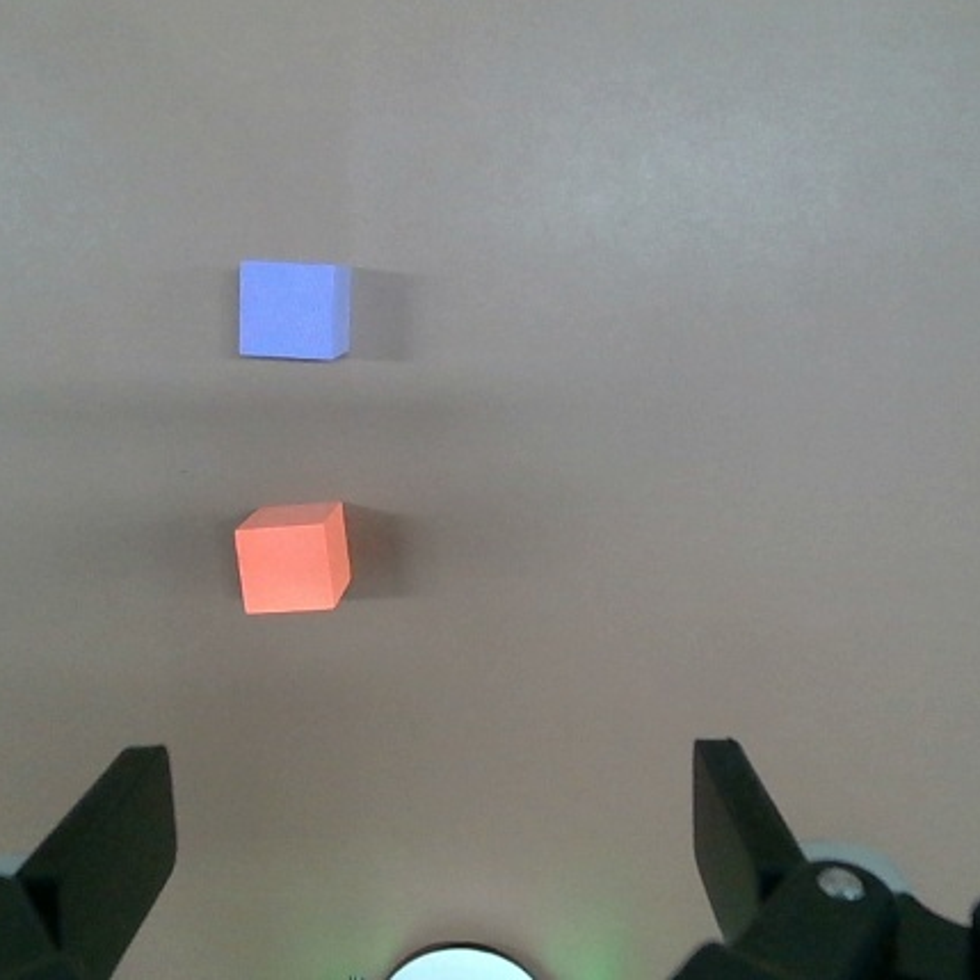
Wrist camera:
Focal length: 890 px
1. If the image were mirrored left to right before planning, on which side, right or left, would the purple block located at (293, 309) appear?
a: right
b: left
a: right
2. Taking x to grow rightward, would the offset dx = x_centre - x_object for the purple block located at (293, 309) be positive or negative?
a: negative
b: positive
b: positive
